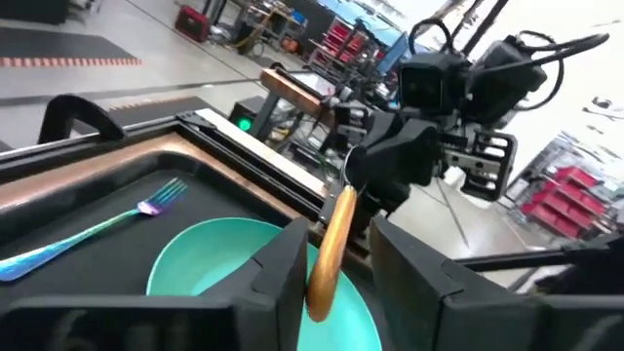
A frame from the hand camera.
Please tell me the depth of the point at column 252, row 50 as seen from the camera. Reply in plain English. I'd estimate 582.1 centimetres.
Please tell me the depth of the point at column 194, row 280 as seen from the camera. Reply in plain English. I'd estimate 32.1 centimetres.
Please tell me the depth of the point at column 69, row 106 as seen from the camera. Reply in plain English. I'd estimate 41.6 centimetres.
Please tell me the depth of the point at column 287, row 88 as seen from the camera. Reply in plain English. I'd estimate 153.7 centimetres.
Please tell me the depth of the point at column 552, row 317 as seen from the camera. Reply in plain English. I'd estimate 3.6 centimetres.
